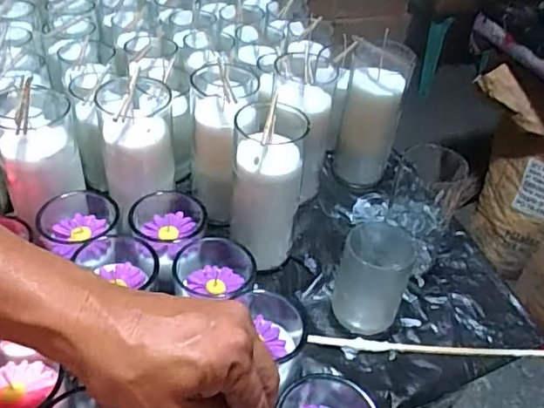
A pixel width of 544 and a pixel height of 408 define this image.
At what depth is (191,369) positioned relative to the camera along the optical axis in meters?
0.279

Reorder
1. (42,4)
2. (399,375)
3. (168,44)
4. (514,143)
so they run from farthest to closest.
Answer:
(514,143)
(42,4)
(168,44)
(399,375)

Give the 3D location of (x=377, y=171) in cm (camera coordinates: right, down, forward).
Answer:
(14.1, -4.4, 73.0)

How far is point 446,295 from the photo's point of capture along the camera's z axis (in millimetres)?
588

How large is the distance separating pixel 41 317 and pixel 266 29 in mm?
619

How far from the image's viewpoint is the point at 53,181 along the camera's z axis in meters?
0.506

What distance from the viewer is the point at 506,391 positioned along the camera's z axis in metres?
1.361

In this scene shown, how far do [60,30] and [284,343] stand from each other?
1.761 ft

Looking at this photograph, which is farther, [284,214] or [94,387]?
[284,214]

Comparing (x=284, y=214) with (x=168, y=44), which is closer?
(x=284, y=214)

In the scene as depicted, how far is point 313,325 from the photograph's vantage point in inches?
21.57

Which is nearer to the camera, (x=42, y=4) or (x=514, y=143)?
(x=42, y=4)

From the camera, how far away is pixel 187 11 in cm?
82.7

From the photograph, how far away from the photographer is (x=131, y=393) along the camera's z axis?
0.916 ft

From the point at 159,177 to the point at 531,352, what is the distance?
1.346 ft

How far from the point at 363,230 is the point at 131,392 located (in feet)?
1.008

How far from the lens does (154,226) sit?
0.534 meters

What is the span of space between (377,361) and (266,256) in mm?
162

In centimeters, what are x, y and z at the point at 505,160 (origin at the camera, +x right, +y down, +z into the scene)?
(68.9, -12.8, 160.5)

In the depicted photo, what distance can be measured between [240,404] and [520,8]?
1519mm

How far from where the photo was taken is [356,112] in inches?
26.96

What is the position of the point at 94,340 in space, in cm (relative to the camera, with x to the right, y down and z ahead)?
(-9.2, 7.0, 28.0)

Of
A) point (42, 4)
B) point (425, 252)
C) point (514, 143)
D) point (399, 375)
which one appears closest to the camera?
point (399, 375)
